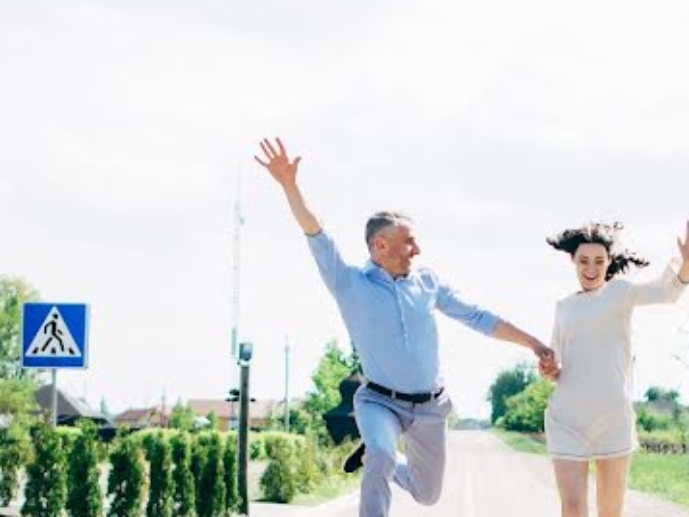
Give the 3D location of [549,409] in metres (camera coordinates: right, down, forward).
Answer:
(1.10, 0.82, 7.38)

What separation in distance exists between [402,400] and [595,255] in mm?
1307

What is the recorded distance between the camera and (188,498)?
2408 cm

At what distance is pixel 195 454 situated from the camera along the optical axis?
25.1m

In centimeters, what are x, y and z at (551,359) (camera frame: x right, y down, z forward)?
(111, 55, 742)

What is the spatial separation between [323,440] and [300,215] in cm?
6798

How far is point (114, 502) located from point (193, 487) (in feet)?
17.2

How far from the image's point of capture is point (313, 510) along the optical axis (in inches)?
1404

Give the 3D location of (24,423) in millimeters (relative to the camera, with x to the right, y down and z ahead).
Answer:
(-3984, 2080, 18047)

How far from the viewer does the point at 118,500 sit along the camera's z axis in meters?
19.6

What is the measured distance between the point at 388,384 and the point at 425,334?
0.33 metres

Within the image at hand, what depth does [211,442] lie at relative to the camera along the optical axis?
1020 inches

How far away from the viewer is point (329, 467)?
5636 centimetres

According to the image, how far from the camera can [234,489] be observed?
2811 centimetres

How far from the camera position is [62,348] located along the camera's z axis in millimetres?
16727

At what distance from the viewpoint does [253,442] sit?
214 ft
